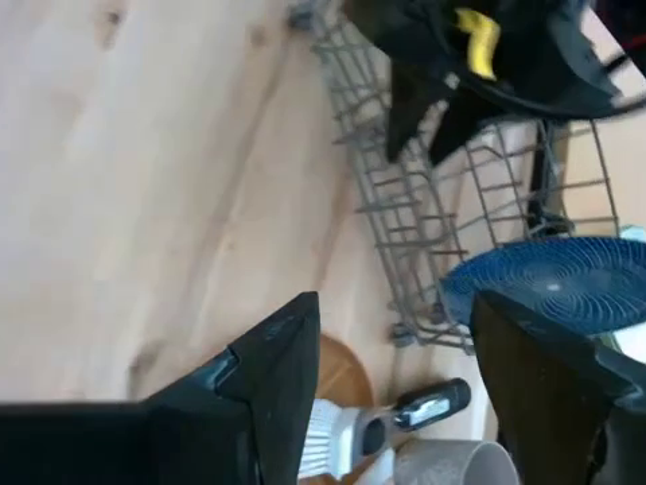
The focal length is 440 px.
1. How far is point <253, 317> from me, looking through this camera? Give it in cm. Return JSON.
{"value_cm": 37.7}
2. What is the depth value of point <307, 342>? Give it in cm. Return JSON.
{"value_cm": 8.7}
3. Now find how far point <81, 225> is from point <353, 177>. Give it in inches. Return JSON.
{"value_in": 9.7}
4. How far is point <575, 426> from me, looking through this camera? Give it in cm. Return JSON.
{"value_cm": 6.1}
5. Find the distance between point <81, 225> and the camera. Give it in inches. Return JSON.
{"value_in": 12.4}
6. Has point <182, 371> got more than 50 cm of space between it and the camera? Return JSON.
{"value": false}
